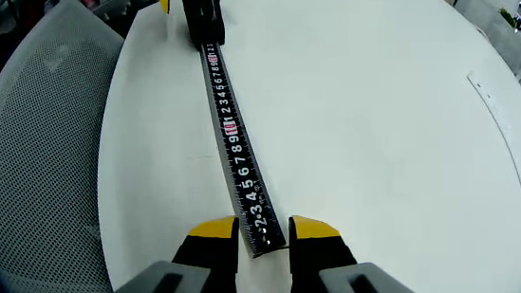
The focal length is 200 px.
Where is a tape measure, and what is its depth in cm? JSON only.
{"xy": [253, 206], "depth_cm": 13.4}
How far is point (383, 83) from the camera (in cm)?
20.9
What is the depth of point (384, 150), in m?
0.17
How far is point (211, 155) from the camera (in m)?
0.17
